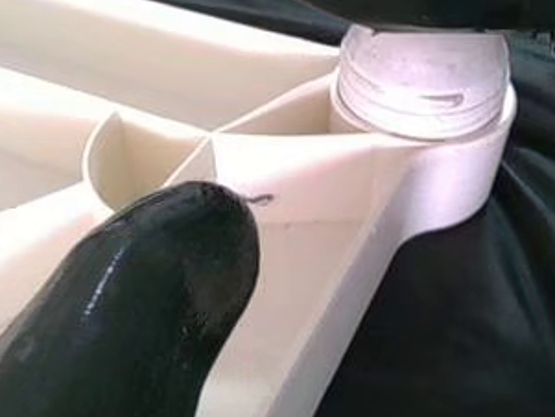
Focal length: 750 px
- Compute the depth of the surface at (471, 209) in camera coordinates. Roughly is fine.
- Somewhere near 0.21 meters.
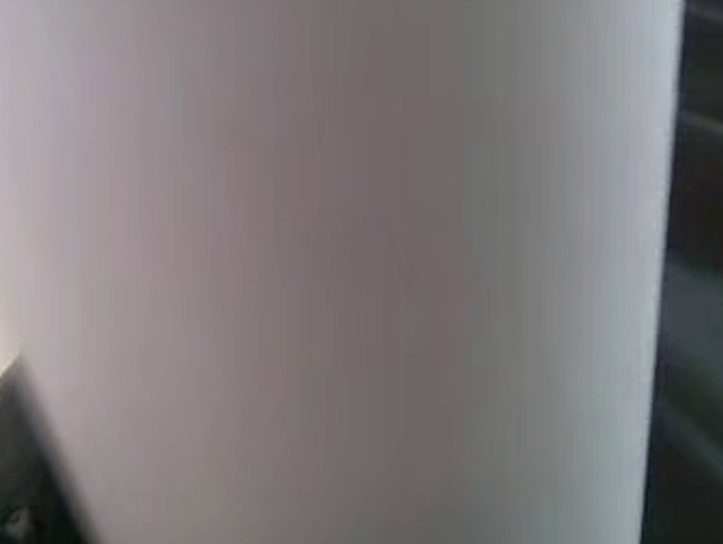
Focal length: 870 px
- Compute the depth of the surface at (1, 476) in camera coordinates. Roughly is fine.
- Somewhere near 0.07 meters.
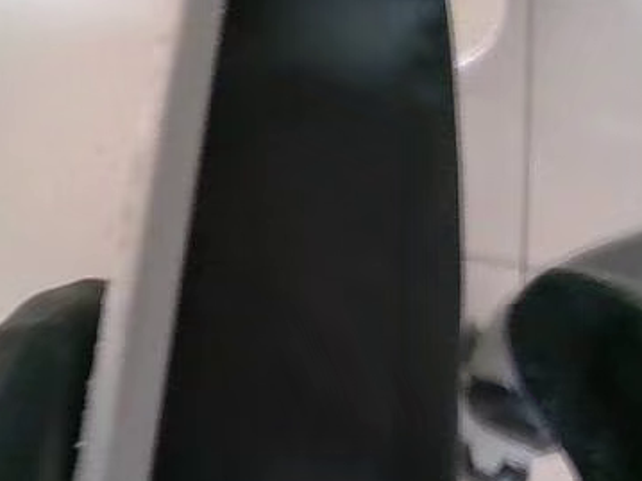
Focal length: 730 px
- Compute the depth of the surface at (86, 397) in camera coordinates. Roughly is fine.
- Somewhere near 0.07 meters.
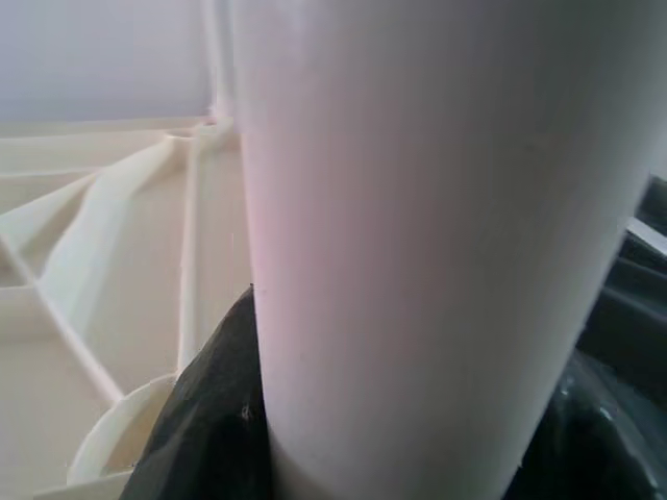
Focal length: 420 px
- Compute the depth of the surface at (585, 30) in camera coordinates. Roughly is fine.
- Somewhere near 0.04 meters.
